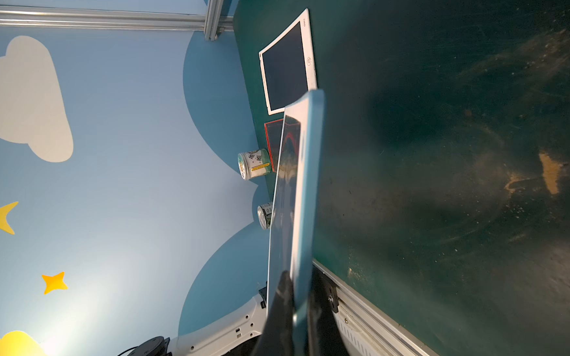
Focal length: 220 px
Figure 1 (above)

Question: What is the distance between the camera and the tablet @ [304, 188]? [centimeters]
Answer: 7.7

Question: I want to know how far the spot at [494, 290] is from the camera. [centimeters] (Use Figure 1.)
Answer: 21.0

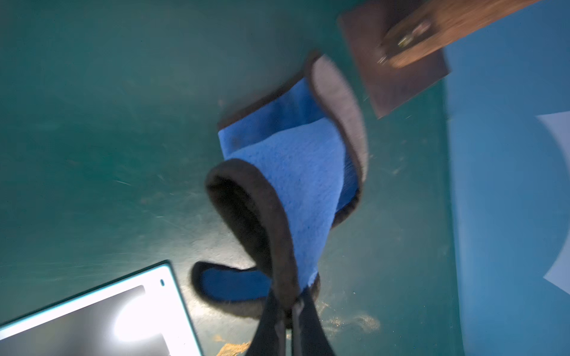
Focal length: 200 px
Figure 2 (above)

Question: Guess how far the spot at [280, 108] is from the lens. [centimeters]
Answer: 25.1

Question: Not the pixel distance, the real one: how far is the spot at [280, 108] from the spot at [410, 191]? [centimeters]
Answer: 23.8

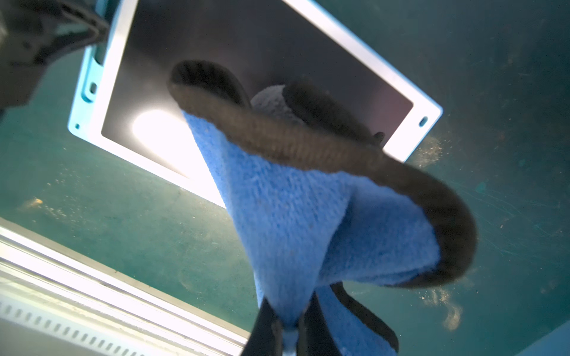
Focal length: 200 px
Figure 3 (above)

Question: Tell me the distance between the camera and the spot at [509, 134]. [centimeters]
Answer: 20.7

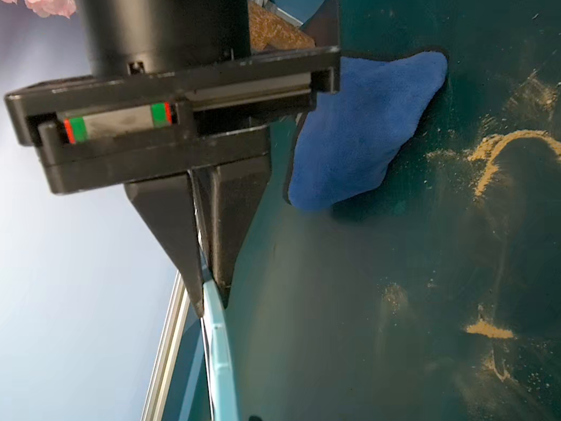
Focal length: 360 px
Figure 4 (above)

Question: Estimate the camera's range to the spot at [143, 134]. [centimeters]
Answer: 9.4

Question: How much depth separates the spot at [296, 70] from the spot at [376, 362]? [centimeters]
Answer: 22.5

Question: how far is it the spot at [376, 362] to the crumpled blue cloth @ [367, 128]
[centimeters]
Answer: 19.4

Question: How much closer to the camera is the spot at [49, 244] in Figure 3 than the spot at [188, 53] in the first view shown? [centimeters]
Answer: 50.4

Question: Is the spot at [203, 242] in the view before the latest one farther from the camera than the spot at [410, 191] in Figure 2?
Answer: no

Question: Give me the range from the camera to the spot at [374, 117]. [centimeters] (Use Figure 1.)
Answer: 28.4

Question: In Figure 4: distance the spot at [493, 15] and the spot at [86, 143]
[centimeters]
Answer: 35.8

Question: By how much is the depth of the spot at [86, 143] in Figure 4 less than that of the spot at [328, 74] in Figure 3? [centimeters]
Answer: 8.7

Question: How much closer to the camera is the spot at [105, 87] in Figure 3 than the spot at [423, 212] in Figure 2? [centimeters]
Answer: 16.4

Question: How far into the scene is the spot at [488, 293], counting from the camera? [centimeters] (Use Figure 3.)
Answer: 28.9

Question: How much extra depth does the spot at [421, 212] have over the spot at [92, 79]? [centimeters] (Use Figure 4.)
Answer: 24.2

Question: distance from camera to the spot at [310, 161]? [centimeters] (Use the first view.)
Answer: 7.5

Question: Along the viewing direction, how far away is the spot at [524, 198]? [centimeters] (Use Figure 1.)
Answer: 17.1

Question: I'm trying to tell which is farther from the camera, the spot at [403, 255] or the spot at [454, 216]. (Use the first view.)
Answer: spot at [403, 255]

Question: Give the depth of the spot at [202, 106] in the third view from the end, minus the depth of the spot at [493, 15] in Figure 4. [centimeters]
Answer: -9.2

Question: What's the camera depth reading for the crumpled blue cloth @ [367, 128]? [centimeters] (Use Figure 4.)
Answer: 34.0

